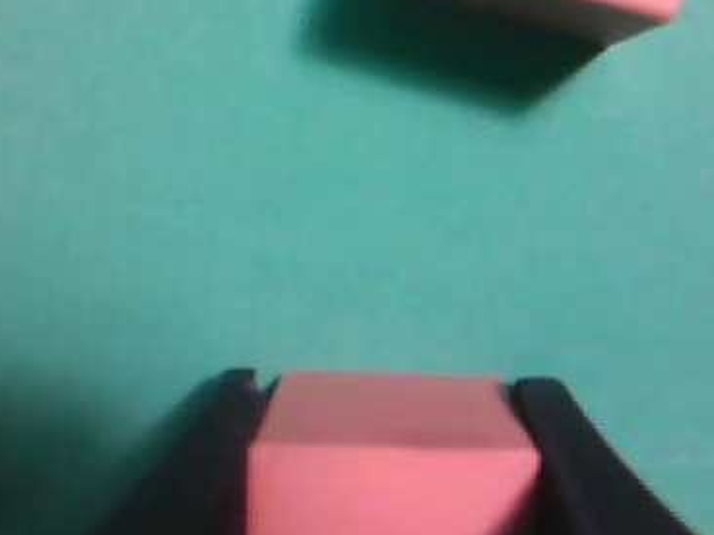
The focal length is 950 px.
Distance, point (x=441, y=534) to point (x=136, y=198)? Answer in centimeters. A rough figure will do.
It comes to 6 cm.

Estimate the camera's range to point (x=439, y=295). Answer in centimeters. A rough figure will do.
13 cm or so.

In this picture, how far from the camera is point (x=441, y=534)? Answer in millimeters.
The depth is 99 mm.

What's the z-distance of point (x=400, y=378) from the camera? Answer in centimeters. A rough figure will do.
I'd estimate 13 cm.

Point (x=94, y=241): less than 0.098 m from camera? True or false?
false

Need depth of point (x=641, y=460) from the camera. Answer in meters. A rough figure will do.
Close to 0.13 m.

